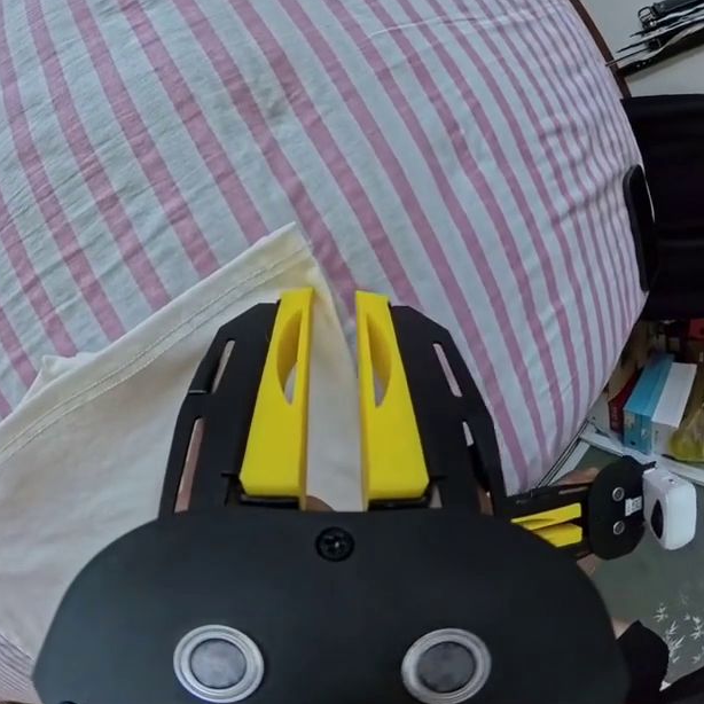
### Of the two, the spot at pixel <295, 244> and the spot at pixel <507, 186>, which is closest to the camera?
spot at pixel <295, 244>

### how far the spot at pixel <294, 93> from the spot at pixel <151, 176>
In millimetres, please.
150

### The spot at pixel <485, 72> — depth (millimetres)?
288

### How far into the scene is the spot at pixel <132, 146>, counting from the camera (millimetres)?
190

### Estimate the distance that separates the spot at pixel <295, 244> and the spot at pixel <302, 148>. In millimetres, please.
91

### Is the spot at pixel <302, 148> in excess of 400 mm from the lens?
No.

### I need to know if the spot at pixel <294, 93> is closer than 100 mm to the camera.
No.

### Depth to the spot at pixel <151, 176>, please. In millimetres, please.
204

